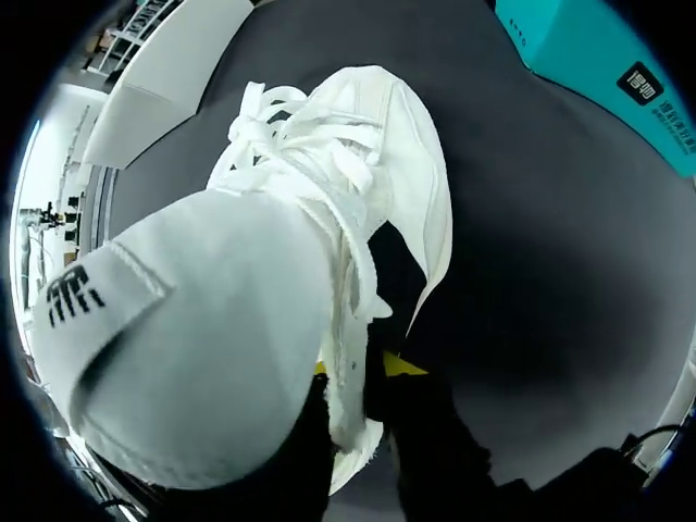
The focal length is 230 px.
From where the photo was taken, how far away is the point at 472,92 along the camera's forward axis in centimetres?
12.9

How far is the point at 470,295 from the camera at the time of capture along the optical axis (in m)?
0.14

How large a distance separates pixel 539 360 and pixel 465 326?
0.256 feet

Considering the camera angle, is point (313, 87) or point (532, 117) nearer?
point (532, 117)

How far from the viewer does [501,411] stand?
0.14m

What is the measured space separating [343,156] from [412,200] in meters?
0.04

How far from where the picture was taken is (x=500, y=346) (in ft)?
0.46

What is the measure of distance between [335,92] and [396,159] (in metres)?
0.06

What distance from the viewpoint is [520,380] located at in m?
0.14

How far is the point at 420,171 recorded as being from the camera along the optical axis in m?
0.12

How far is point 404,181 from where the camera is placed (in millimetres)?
118

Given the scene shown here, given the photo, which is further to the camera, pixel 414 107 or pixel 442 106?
pixel 442 106

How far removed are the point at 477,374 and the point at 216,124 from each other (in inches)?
14.15

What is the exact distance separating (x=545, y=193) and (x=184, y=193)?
361 millimetres

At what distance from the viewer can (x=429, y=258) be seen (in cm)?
13.1

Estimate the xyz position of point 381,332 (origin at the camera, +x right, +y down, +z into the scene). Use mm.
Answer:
(12, 46, 158)

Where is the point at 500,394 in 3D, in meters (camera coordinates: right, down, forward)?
(0.111, 0.103, 0.141)

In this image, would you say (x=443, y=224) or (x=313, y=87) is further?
(x=313, y=87)

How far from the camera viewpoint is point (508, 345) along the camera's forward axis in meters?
0.14

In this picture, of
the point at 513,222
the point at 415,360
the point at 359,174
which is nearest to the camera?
the point at 359,174

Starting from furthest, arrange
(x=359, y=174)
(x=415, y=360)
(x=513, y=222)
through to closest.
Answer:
1. (x=415, y=360)
2. (x=513, y=222)
3. (x=359, y=174)

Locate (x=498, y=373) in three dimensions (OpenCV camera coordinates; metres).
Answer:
(0.104, 0.082, 0.141)

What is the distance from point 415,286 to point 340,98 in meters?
0.13
